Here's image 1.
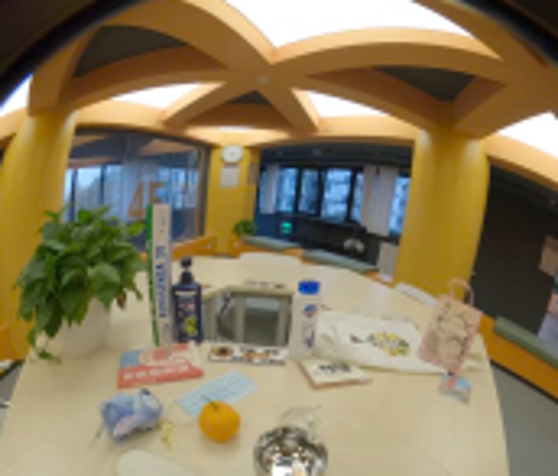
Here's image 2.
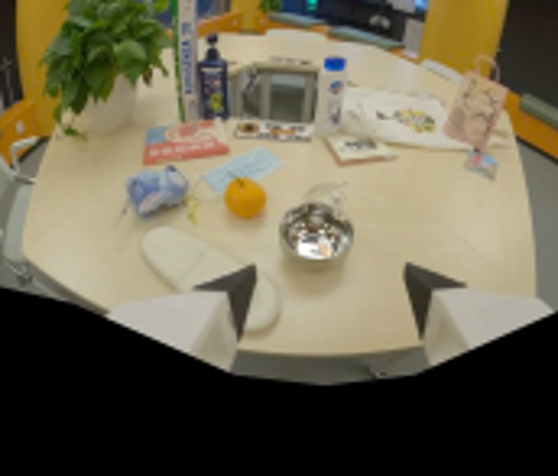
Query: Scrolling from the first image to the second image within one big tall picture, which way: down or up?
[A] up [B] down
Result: B
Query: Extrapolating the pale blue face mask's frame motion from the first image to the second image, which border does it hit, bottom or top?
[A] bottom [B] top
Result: B
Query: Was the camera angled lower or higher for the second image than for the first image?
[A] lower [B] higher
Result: A
